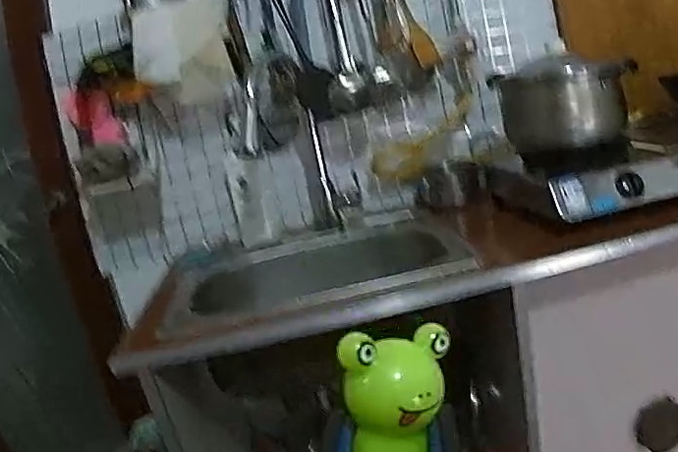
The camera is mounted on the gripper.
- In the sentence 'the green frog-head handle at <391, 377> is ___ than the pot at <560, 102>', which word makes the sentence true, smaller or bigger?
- Smaller
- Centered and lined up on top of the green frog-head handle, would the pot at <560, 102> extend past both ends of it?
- Yes
